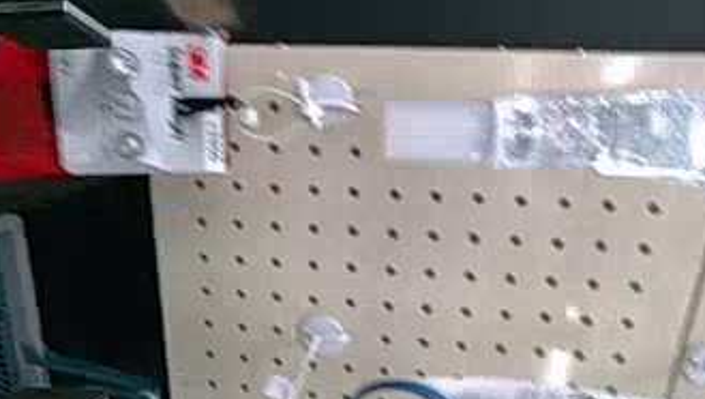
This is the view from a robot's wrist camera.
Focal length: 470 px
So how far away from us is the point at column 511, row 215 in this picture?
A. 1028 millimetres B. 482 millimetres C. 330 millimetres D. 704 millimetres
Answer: C. 330 millimetres
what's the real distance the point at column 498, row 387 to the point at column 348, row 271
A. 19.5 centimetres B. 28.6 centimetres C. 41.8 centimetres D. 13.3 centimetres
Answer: D. 13.3 centimetres
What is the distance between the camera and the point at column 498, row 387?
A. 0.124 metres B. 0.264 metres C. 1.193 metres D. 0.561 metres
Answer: B. 0.264 metres
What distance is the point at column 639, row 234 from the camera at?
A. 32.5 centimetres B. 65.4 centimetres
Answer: A. 32.5 centimetres
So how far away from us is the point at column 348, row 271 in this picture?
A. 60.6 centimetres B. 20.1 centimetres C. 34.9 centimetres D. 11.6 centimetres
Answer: C. 34.9 centimetres
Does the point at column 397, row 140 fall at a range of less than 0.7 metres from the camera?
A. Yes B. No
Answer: A. Yes
